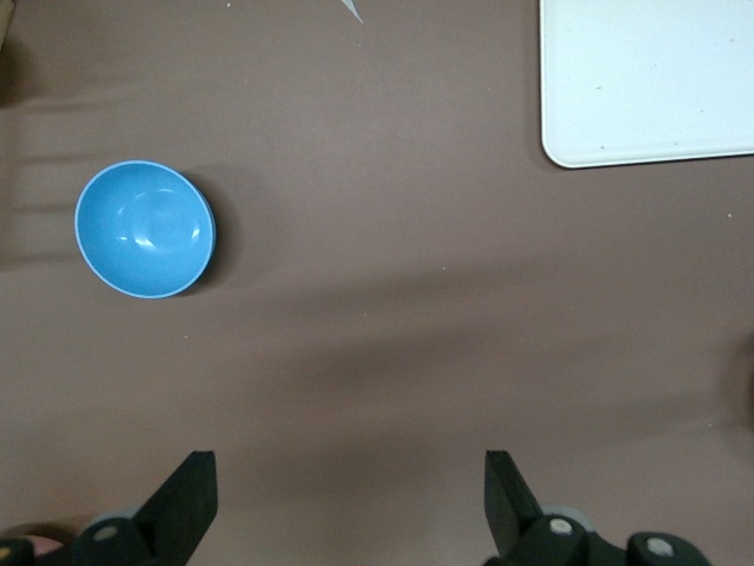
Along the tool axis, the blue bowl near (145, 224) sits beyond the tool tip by 32.6cm.
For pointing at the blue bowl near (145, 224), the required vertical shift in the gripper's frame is up.
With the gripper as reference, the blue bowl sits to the left.
